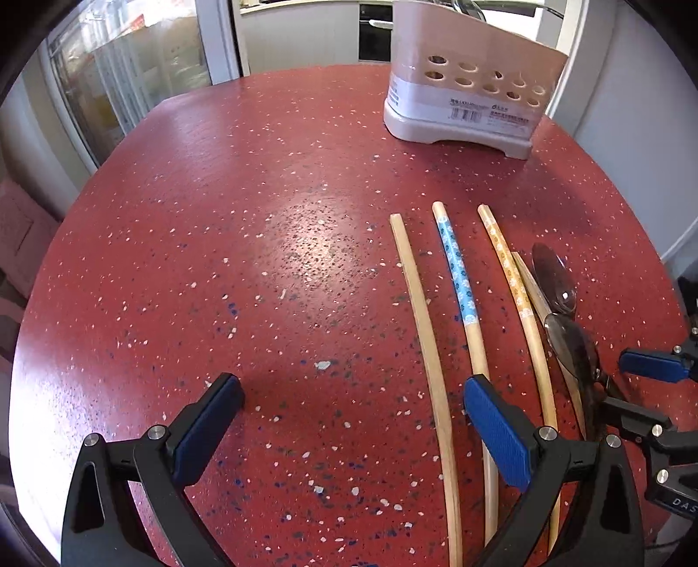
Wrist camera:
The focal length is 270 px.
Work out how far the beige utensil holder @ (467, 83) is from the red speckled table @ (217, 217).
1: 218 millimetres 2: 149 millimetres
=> 1
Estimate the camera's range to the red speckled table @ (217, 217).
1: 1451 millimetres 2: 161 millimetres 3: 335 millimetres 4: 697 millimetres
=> 2
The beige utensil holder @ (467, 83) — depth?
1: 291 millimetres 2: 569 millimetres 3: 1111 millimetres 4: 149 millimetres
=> 4
